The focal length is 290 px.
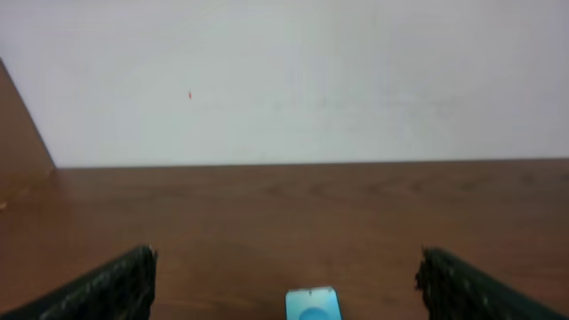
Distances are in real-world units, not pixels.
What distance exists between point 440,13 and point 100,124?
0.709 m

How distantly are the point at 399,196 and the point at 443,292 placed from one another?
49.8 cm

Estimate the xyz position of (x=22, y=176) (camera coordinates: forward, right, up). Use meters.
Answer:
(0.581, -0.537, -0.032)

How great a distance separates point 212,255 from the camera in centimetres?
44.3

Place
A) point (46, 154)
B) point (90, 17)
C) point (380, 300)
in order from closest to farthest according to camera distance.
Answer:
point (380, 300) → point (90, 17) → point (46, 154)

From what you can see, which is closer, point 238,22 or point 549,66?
point 238,22

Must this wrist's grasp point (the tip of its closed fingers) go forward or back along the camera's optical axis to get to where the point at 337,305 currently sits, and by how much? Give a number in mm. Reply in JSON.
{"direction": "forward", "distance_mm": 268}

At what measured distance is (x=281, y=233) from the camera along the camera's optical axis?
0.481 meters

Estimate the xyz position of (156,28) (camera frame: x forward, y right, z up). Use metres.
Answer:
(0.522, -0.236, 0.240)

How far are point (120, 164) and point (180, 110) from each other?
20.8 centimetres

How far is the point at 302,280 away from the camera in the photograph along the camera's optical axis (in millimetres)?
404

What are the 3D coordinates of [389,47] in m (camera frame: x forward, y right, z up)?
(0.548, 0.196, 0.215)

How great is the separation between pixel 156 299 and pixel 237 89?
0.390m

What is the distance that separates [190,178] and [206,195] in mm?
74

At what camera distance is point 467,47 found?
55.1 centimetres

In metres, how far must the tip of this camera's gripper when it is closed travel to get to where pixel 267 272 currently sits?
0.347

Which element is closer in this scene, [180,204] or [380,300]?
[380,300]

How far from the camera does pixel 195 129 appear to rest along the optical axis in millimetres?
621

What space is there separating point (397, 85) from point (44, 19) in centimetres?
67.1

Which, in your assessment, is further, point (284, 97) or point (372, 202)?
point (284, 97)

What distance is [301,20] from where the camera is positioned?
52.0 cm

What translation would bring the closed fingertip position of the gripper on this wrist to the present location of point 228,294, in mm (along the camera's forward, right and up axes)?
(292, -77, -147)

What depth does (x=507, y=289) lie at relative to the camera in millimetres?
69

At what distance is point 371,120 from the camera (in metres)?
0.622

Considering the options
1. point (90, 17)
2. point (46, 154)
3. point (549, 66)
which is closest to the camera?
point (90, 17)

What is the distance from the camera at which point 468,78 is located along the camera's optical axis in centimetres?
58.1

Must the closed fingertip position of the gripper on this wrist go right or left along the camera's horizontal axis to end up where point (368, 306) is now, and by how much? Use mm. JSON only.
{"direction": "right", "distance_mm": 106}
